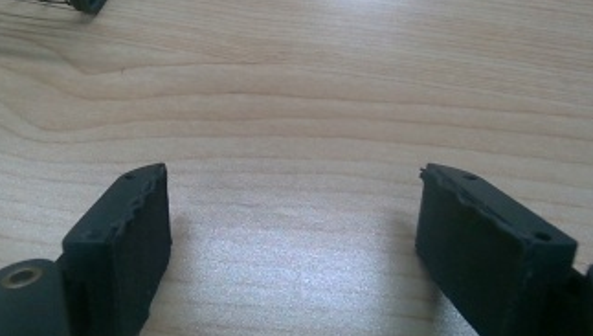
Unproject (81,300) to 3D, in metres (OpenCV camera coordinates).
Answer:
(-0.035, 0.022, 0.062)

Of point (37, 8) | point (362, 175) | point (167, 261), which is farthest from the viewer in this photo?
point (37, 8)

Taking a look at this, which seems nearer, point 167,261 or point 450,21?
point 167,261

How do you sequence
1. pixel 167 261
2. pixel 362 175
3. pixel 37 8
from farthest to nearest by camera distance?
pixel 37 8 → pixel 362 175 → pixel 167 261

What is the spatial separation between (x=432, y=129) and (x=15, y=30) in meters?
0.158

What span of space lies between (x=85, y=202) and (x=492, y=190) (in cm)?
10.6

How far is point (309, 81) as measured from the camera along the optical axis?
0.142m

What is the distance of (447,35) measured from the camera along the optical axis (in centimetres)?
15.9

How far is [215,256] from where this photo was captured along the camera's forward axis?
0.110 m

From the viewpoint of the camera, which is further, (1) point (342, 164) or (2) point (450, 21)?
(2) point (450, 21)

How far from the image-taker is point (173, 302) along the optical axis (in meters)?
0.103

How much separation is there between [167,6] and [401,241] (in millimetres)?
124

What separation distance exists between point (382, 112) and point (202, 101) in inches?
2.41

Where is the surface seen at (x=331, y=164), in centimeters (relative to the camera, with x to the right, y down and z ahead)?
(1.1, -0.1, 12.7)

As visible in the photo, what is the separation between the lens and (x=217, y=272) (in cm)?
10.8

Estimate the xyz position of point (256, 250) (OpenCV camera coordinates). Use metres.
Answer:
(-0.012, 0.023, 0.112)

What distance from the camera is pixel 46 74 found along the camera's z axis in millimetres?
134

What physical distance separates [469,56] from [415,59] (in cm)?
2.0

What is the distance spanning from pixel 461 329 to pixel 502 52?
0.105m

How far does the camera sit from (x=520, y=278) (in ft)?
0.220

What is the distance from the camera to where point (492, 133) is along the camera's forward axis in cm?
13.9

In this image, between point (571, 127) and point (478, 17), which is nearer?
point (571, 127)

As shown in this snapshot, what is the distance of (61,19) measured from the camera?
0.148 meters
